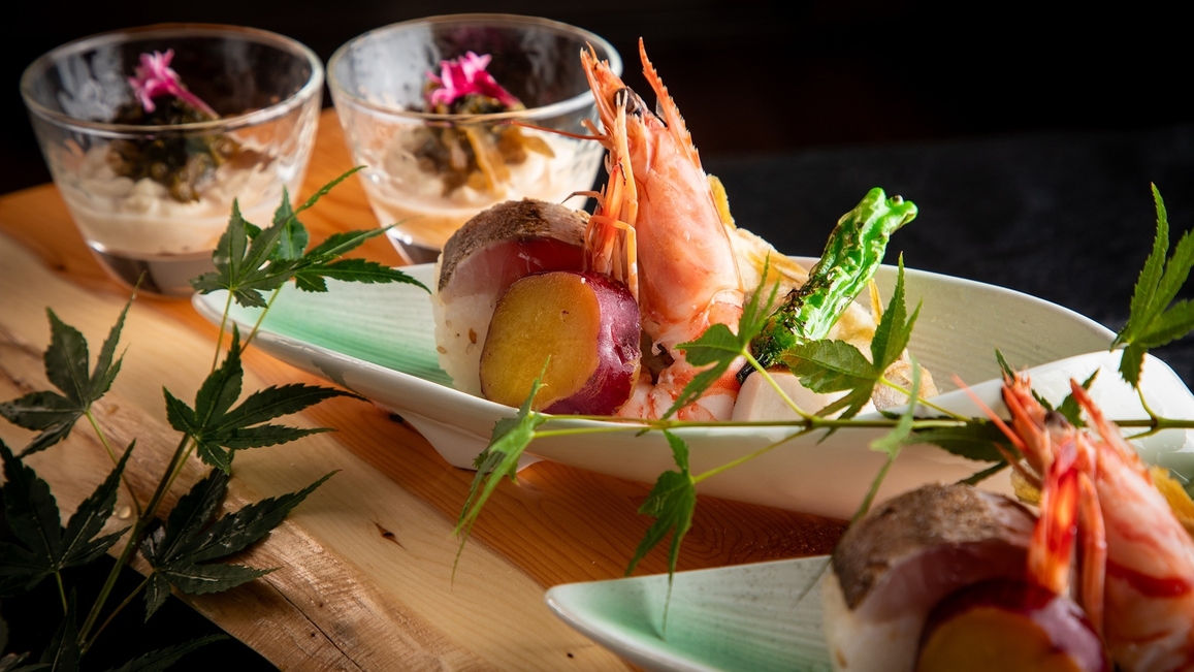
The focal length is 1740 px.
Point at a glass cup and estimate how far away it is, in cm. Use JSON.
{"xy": [173, 160], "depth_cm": 47.2}
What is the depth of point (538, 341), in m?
0.365
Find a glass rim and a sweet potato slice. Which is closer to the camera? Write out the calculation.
Glass rim: at (171, 32), depth ≈ 52.5 cm
Sweet potato slice: at (562, 343), depth ≈ 36.2 cm
Depths: 36.2 < 52.5
Closer: sweet potato slice
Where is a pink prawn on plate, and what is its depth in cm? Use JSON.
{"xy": [663, 240], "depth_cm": 38.3}
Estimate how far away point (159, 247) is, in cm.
47.6
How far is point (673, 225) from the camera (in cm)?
38.3
